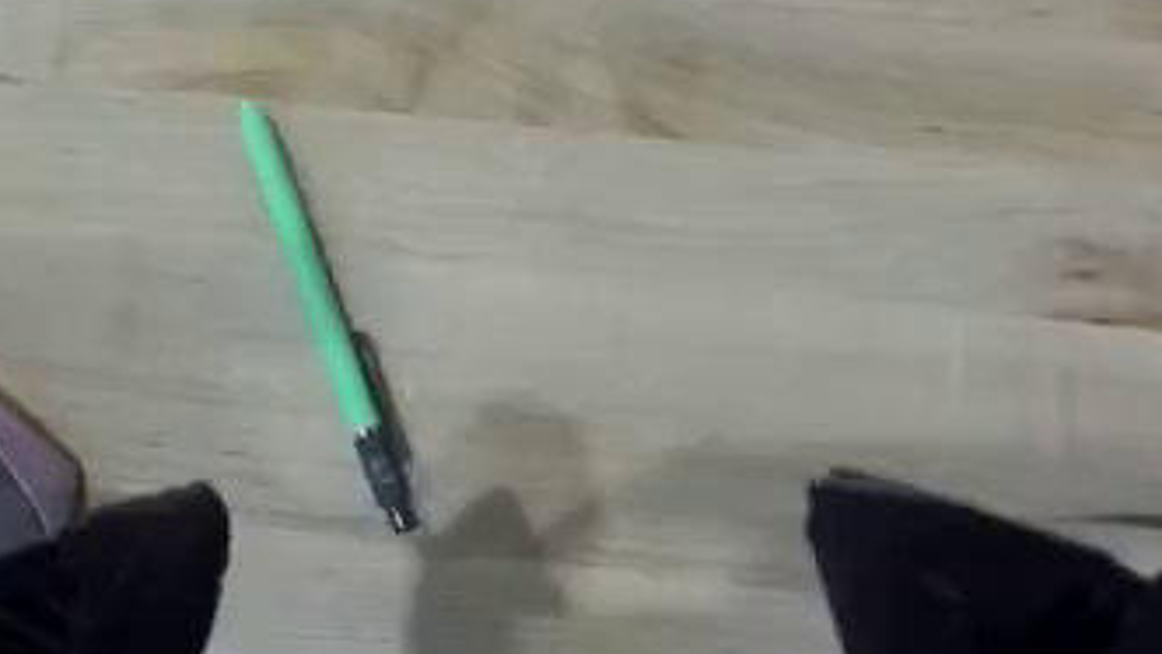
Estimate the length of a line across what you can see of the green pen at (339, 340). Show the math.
Physical span ≈ 14.7 cm
Edge pixels: (247, 101), (412, 529)
Span in the image = √((412 - 247)² + (529 - 101)²) = 459 px
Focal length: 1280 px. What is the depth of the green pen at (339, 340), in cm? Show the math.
Depth = focal length · physical span / span in the image = 1280 · 14.7 / 459 = 41.0 cm
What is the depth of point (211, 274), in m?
0.41
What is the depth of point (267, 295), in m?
0.41
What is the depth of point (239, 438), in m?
0.41
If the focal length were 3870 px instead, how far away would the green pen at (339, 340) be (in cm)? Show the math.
Depth = focal length · physical span / span in the image = 3870 · 14.7 / 459 = 123.9 cm
